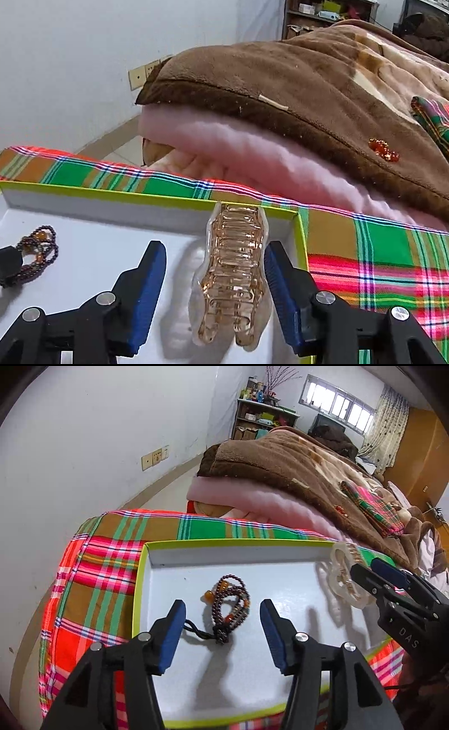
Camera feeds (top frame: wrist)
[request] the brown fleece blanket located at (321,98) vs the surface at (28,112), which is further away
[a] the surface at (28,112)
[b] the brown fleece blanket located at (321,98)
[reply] [a]
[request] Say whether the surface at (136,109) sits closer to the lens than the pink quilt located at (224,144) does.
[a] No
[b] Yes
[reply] [a]
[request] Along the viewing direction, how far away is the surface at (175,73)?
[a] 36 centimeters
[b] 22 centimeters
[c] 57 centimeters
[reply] [a]
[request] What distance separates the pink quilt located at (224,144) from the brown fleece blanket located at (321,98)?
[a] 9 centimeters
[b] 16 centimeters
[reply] [b]
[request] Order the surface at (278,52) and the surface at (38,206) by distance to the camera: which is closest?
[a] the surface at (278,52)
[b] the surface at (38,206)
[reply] [b]
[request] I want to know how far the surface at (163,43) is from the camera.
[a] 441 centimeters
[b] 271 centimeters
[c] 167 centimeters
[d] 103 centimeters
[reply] [d]
